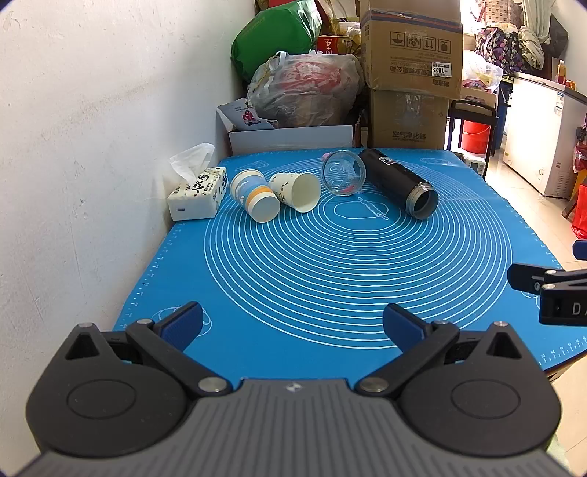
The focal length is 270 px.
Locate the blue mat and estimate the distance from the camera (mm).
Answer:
[330, 279], 346 mm

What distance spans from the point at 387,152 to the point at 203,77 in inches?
21.57

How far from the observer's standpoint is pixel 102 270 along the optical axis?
1.034 ft

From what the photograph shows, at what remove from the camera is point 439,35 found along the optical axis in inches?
18.95

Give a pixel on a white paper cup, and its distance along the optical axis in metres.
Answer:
(298, 192), 0.458 metres

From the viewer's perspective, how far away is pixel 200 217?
0.490 meters

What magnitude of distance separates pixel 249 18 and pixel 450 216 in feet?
3.975

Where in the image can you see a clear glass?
[344, 173]

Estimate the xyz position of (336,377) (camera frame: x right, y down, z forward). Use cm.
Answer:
(4.0, 13.0, 23.7)

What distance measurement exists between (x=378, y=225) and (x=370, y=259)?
0.087 metres

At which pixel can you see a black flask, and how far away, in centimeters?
[400, 182], 43.2 centimeters

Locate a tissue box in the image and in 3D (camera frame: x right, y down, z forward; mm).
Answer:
[197, 193], at (-173, -84, 466)

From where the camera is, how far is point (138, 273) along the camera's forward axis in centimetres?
39.8

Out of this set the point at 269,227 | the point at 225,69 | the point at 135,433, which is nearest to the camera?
the point at 135,433

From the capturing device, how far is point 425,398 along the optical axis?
0.051 meters

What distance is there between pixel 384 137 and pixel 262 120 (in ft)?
1.234

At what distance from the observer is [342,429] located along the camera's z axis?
0.149 ft

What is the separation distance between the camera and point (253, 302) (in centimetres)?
32.5

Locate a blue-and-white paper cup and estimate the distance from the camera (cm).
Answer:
(255, 195), 43.9 cm

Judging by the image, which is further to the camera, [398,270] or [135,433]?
[398,270]

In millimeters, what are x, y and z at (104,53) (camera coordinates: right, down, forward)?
(-282, -279, 260)

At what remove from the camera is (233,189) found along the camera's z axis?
47.9 centimetres

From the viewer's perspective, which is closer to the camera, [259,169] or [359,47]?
[259,169]
